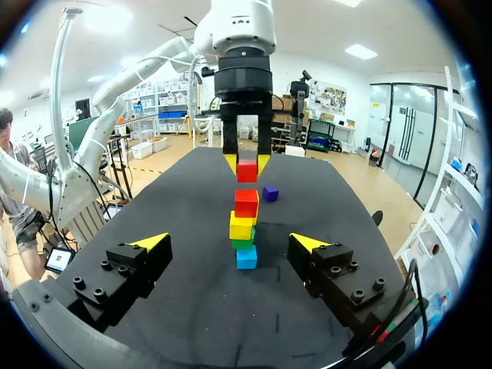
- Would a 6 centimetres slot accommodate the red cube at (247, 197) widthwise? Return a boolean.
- True
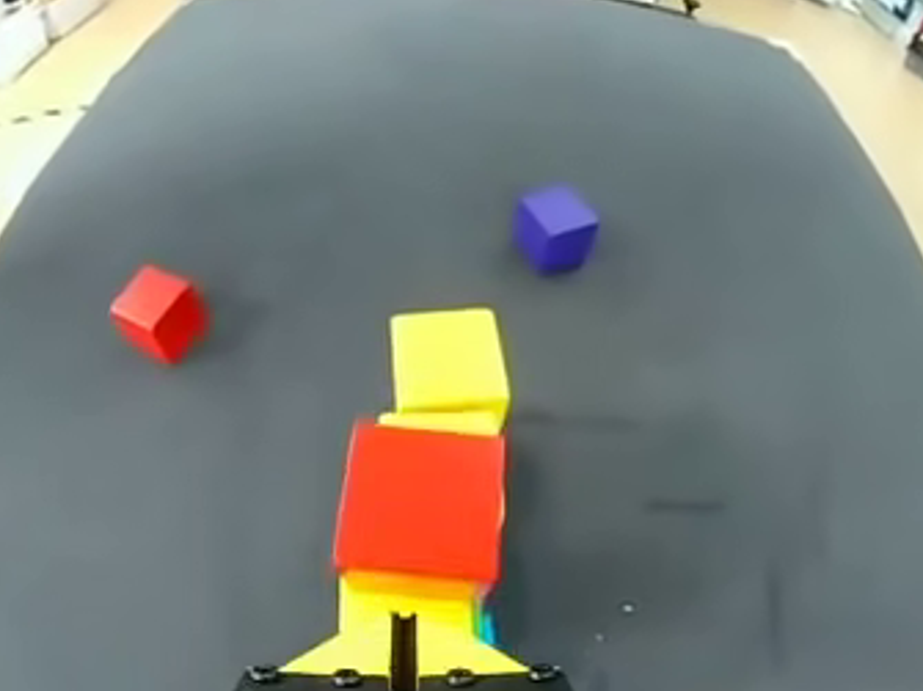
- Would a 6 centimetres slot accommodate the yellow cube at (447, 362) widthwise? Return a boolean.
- True
